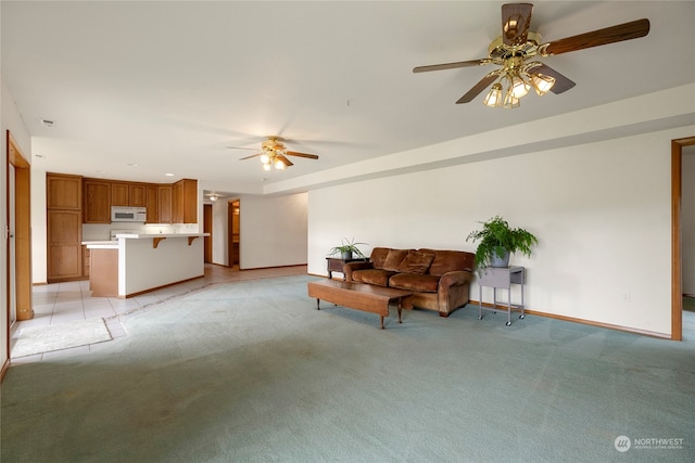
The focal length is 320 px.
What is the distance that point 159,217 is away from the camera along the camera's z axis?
8.69 metres

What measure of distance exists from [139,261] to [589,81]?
6845 mm

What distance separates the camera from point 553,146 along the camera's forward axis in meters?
4.12

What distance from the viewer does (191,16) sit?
192cm

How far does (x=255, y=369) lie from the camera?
8.86 ft

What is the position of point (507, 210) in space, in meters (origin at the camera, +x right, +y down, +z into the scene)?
(2.38, -0.31, 4.71)

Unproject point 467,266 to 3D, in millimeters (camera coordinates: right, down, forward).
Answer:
(1818, 527, 4805)

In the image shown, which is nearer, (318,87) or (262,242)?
(318,87)

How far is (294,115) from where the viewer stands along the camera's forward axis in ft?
11.7

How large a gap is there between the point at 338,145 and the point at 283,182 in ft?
11.6

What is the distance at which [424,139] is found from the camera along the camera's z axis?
4.59 metres

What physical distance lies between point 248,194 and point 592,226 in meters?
7.77

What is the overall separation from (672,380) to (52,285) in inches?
383

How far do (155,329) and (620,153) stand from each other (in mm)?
5901

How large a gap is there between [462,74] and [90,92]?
336cm

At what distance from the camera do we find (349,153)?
5.39 metres

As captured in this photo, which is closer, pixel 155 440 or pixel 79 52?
pixel 155 440

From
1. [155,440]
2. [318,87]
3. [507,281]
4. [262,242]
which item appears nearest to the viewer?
[155,440]

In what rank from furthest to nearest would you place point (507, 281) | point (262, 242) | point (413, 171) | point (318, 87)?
point (262, 242) > point (413, 171) > point (507, 281) > point (318, 87)

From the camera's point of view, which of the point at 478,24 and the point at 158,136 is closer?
the point at 478,24

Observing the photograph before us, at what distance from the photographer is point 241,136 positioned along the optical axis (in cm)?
431

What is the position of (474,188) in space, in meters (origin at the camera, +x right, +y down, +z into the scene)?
(2.02, -0.69, 5.07)

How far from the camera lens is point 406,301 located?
13.7 ft
